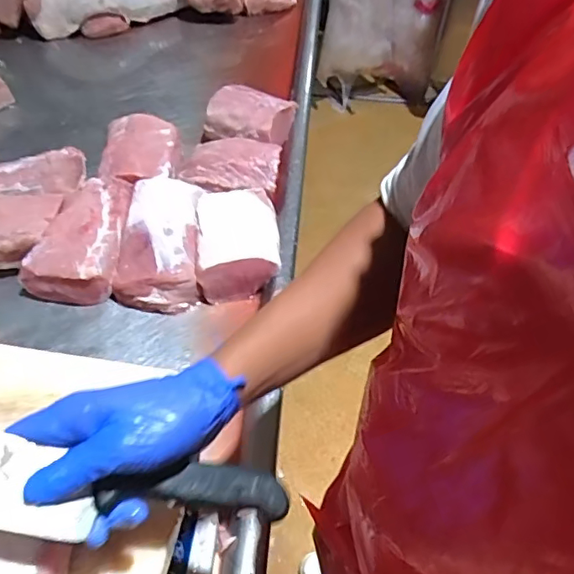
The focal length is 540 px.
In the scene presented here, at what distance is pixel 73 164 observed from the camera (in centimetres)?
89.8

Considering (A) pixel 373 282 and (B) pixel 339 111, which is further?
(B) pixel 339 111

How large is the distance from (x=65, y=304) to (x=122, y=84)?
0.83 meters

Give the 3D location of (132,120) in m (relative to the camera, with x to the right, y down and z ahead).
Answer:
(-0.275, -0.296, 0.975)

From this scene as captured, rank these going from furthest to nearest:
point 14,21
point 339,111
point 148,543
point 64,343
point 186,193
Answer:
1. point 339,111
2. point 14,21
3. point 186,193
4. point 64,343
5. point 148,543

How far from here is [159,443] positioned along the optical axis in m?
0.33

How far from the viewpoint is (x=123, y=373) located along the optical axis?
1.678 ft

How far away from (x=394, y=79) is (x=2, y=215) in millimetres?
2284

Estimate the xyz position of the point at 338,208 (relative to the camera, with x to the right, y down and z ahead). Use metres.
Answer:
(0.215, -0.324, 2.233)

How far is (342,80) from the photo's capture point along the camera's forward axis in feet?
8.74

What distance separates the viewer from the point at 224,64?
1434mm

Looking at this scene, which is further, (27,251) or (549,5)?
(27,251)

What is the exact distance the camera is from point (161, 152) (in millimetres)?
929

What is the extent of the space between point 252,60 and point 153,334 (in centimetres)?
100.5

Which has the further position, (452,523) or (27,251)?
(27,251)

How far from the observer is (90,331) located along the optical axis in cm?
74.8

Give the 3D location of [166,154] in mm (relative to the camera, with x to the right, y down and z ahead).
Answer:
(-204, -223, 925)

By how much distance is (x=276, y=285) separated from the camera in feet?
2.56

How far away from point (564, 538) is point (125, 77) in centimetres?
145.1

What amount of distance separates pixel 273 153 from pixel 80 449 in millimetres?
683

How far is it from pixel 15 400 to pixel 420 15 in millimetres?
2580

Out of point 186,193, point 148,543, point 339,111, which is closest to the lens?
point 148,543

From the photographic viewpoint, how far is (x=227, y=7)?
1.35 metres
